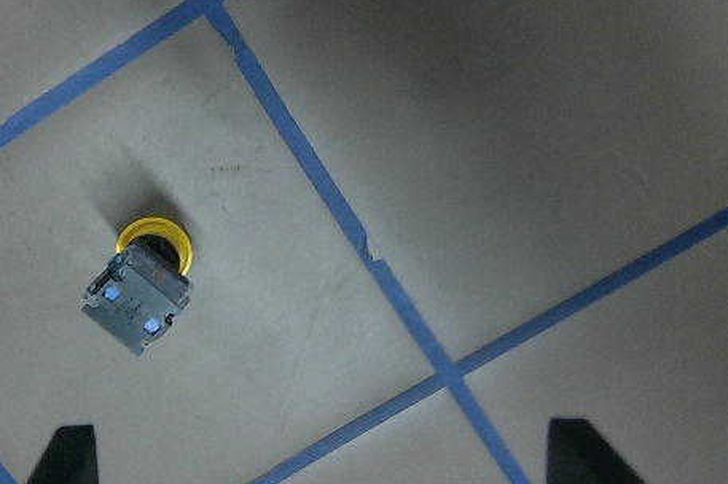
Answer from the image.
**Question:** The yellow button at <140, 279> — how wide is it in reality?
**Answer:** Somewhere near 3.7 centimeters.

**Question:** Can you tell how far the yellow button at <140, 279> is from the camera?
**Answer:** Somewhere near 30.3 centimeters.

